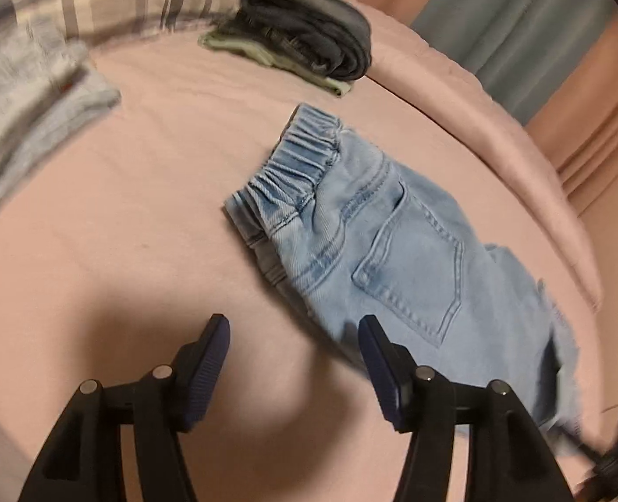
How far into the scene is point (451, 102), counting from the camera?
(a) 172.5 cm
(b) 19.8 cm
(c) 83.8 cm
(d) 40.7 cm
(d)
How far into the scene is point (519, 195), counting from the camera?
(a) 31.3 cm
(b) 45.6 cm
(b)
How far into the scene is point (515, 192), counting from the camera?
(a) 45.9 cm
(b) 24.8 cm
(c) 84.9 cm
(a)
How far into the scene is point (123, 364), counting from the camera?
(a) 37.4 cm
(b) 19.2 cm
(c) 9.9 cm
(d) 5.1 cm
(c)
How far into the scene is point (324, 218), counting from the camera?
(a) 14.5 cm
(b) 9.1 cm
(a)
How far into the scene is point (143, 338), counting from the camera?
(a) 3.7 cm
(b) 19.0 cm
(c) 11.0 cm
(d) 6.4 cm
(c)
